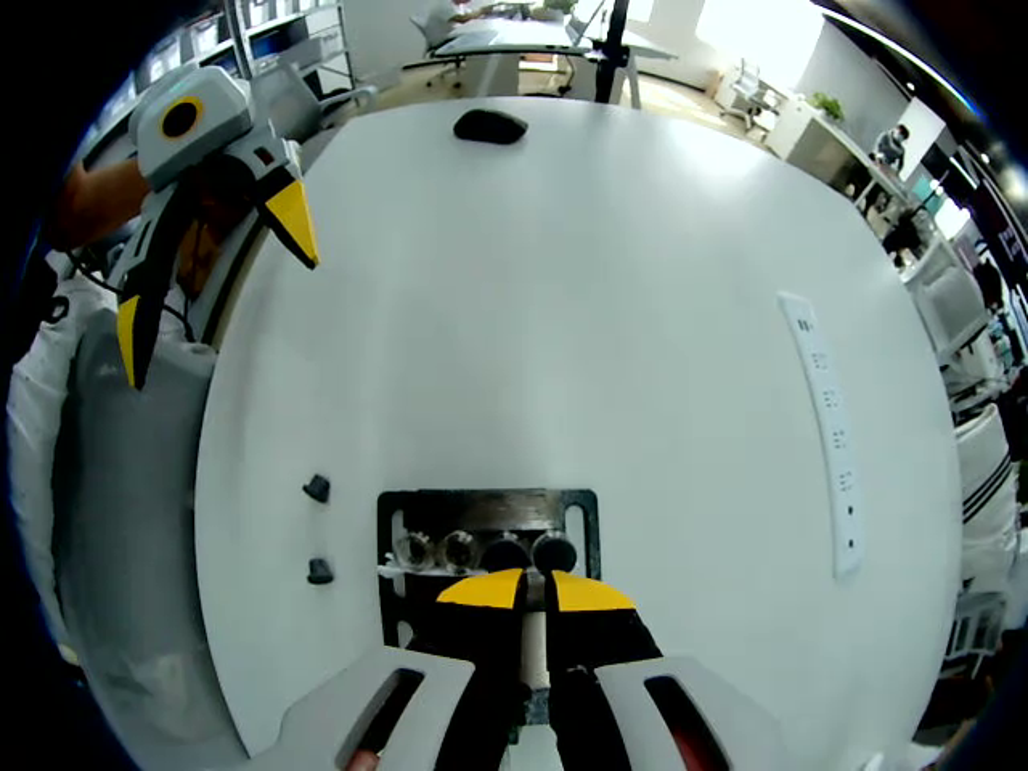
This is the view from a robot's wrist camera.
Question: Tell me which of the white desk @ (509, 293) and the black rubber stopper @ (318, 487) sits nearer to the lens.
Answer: The black rubber stopper.

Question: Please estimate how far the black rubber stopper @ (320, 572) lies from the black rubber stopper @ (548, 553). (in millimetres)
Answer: ~151 millimetres.

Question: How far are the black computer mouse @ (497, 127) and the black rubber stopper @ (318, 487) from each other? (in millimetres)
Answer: ~441 millimetres.

